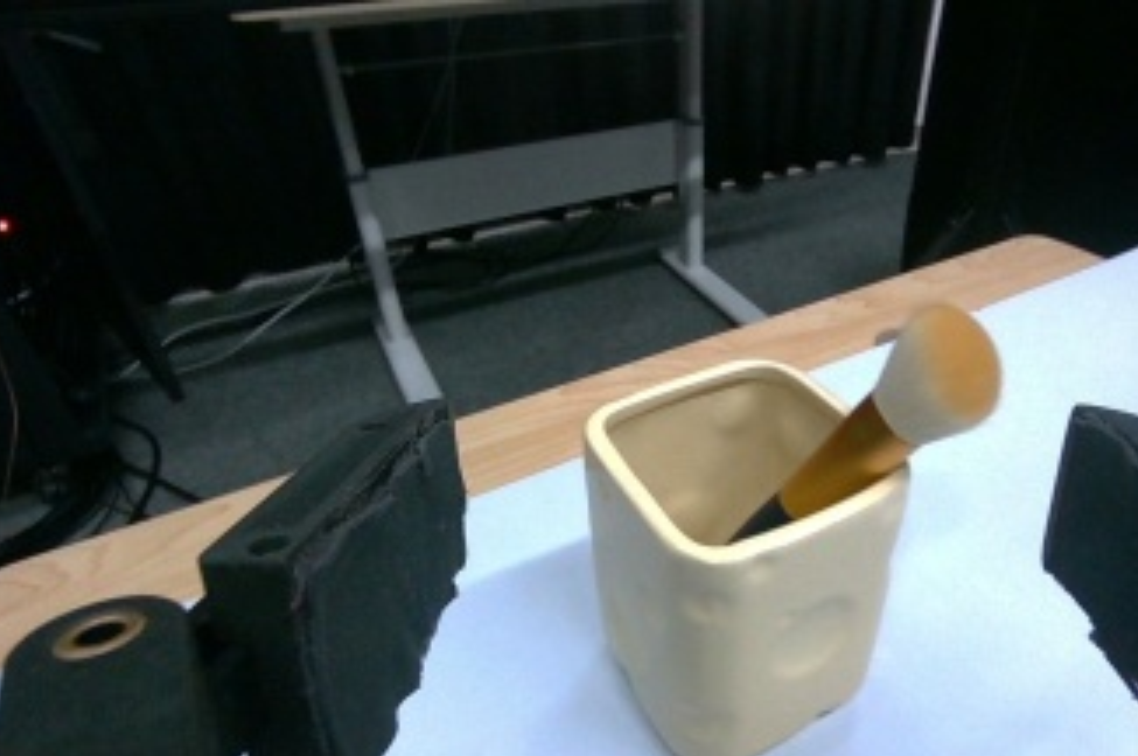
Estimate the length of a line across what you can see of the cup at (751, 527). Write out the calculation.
Real size ≈ 13.3 cm
Edge pixels: (735, 362), (773, 745)
Size in the image = sqrt((773 - 735)^2 + (745 - 362)^2) = 385 px
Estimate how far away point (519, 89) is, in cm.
186.3
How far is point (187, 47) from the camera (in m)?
1.610
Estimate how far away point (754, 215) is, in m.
2.320
